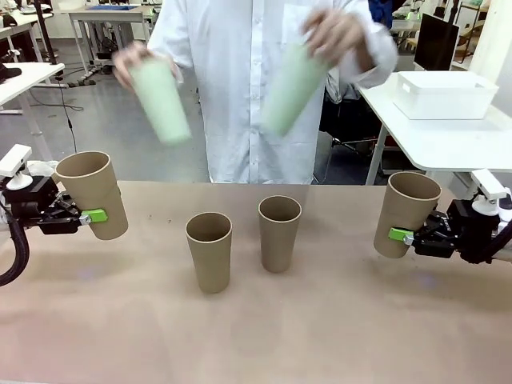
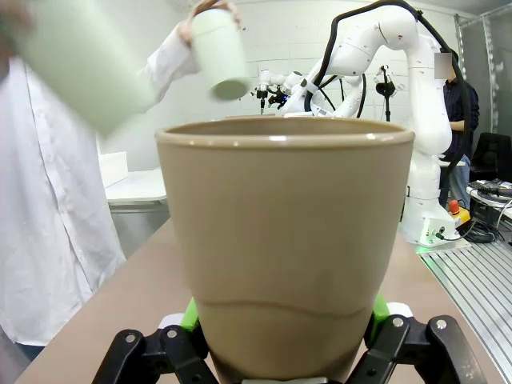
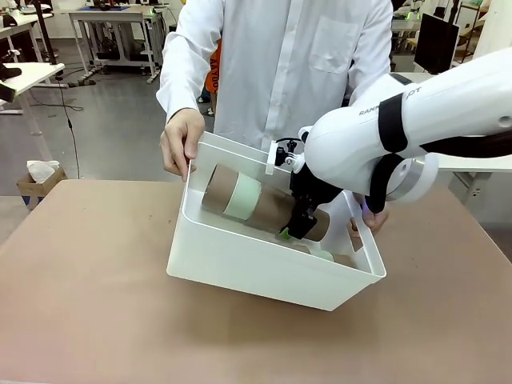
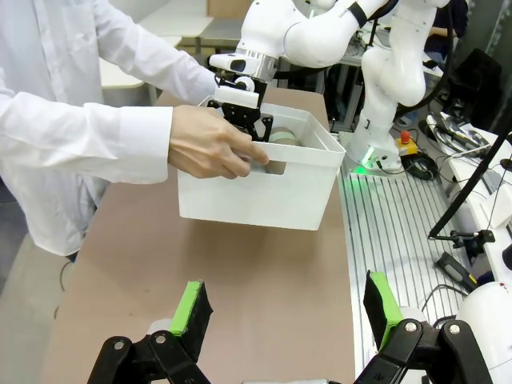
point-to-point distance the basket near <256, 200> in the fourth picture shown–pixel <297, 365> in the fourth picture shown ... 0.31 metres
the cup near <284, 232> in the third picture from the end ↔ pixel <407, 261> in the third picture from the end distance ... 0.52 metres
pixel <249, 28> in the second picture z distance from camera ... 3.29 metres
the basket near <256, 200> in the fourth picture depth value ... 0.46 metres
